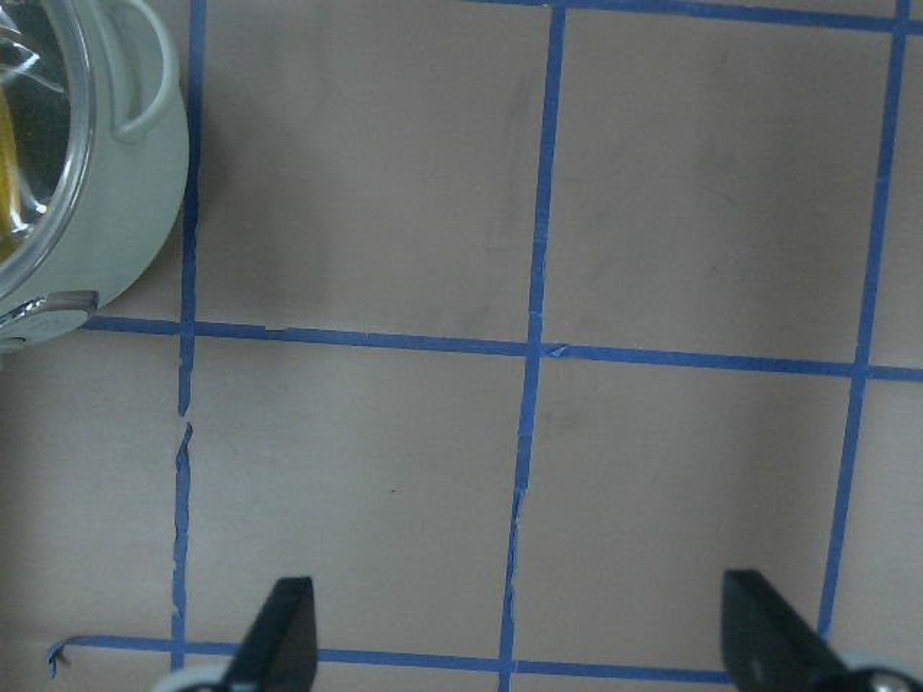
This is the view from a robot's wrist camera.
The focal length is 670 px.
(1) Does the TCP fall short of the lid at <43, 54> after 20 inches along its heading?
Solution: no
